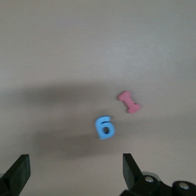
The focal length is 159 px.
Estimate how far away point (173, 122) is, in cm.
23.1
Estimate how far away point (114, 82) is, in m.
0.227
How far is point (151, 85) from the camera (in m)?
0.225
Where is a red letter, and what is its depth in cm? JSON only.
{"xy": [129, 101], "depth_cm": 22.3}
